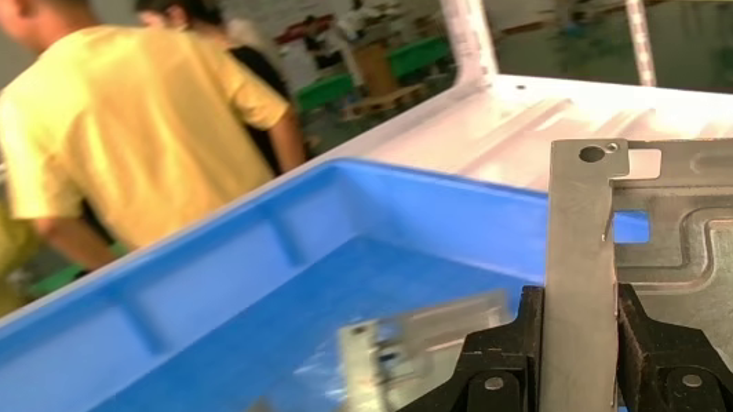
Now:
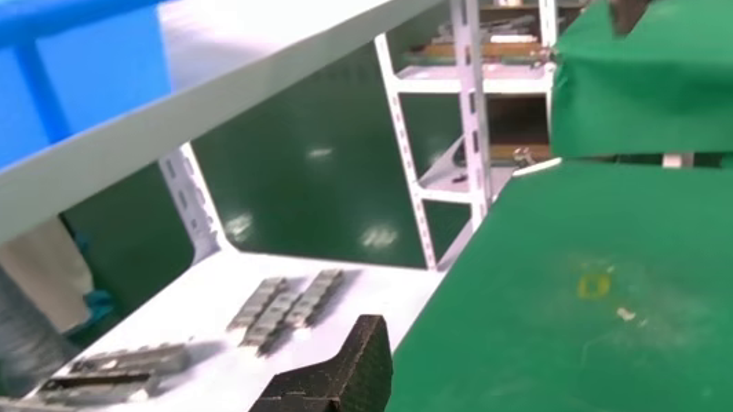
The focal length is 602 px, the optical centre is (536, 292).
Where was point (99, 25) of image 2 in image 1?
hidden
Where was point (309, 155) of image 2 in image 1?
hidden
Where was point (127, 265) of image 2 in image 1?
hidden
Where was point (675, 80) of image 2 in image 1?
out of view
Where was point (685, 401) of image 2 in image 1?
out of view
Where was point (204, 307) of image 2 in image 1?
out of view
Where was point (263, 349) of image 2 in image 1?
out of view
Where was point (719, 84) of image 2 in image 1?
out of view
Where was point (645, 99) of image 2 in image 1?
out of view
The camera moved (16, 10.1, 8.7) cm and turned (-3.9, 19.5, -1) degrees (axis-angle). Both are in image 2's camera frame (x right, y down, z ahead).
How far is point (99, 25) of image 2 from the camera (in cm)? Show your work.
In image 1: hidden, so can't triangulate
Depth by eye ~ 24.7 cm
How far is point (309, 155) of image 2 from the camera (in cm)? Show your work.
In image 1: hidden, so can't triangulate
Depth by eye ~ 311.7 cm
